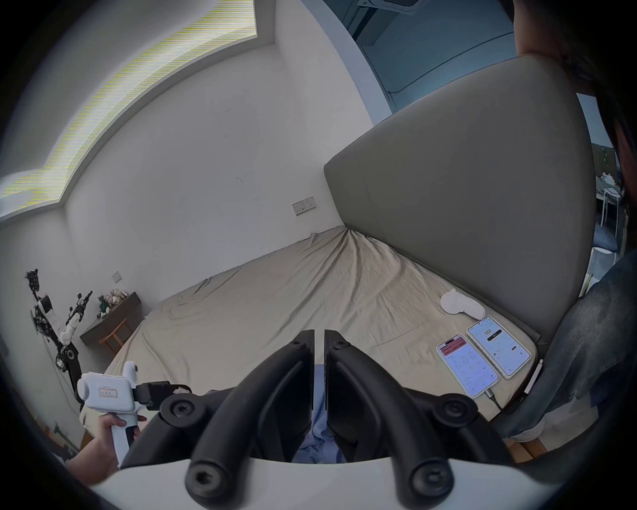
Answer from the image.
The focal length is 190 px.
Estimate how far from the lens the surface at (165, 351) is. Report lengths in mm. Around 625 millimeters
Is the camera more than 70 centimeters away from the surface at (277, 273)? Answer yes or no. Yes
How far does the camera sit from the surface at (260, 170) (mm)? Around 1328 millimeters
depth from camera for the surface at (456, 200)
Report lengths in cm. Around 33.6 centimeters
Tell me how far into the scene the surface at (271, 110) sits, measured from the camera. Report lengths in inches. Around 46.7 inches
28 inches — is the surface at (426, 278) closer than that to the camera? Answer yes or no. Yes
